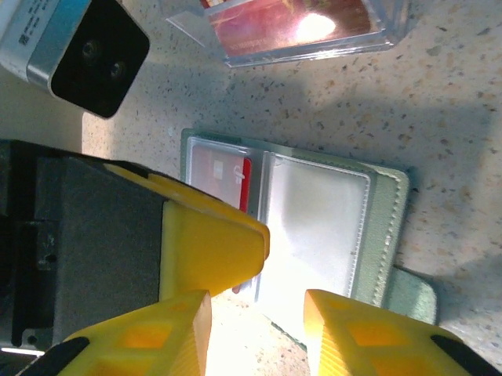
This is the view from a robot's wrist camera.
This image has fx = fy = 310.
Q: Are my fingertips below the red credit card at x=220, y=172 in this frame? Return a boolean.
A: True
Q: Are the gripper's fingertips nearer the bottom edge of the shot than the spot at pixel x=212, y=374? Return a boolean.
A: False
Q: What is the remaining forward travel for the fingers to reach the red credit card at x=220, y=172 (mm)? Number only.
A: 104
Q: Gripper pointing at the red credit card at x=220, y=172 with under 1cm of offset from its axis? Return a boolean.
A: False
